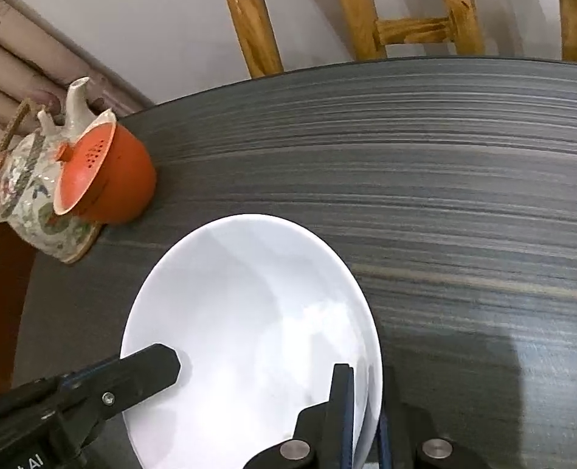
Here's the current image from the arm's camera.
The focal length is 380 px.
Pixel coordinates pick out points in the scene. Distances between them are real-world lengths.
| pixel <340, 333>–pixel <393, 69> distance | 0.186 meters |
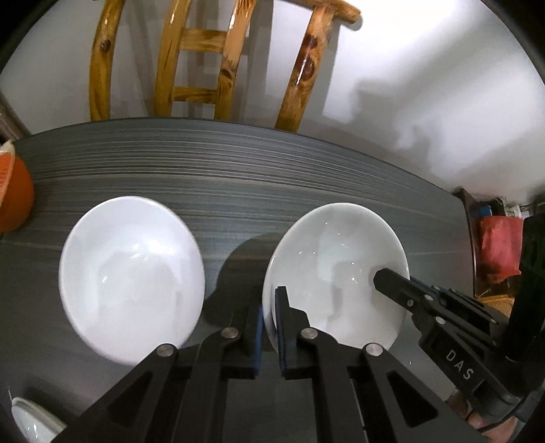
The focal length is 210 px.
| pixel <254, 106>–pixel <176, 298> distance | 0.444 meters |
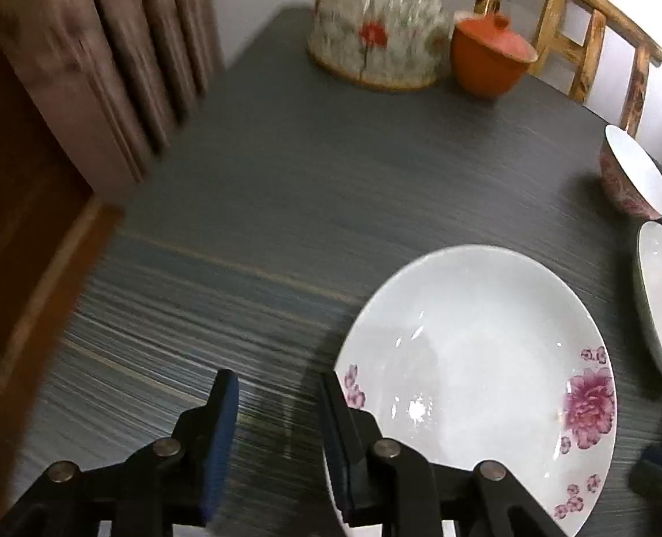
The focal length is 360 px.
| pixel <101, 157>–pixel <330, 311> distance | 0.663 meters |
